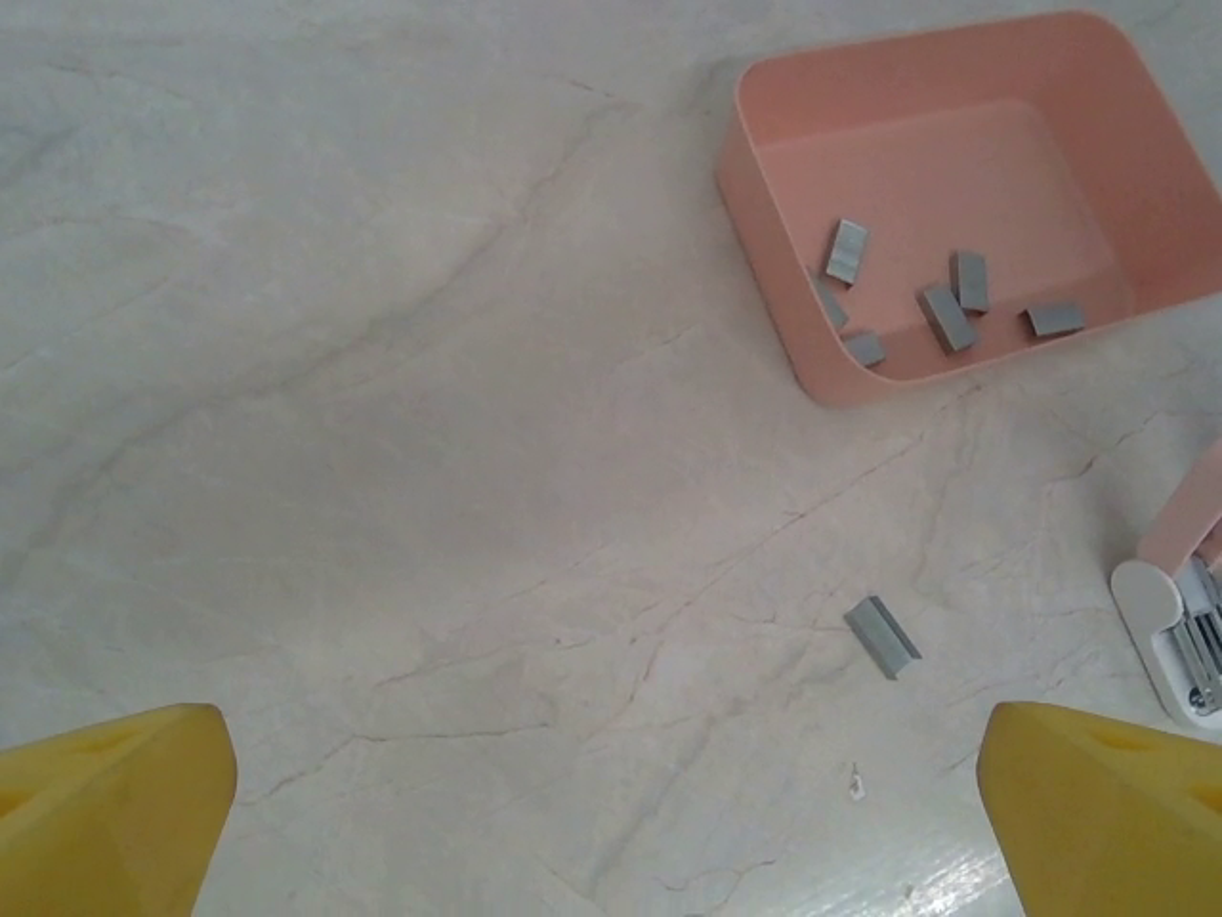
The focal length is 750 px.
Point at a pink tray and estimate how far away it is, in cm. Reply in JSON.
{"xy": [787, 287], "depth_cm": 26.4}
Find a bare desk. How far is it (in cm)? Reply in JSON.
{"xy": [382, 384], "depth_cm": 25.8}
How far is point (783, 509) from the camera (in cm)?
27.0
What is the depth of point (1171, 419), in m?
0.309
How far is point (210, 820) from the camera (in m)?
0.089
